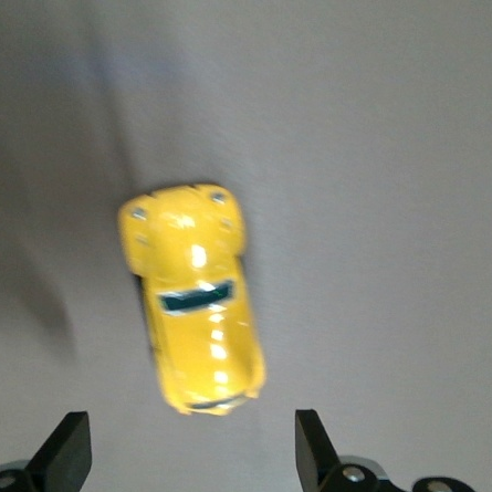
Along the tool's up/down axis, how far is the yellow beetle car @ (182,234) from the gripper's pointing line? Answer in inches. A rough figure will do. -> 3 up
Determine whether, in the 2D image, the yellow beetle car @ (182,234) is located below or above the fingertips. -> above
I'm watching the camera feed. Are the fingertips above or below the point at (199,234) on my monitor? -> below
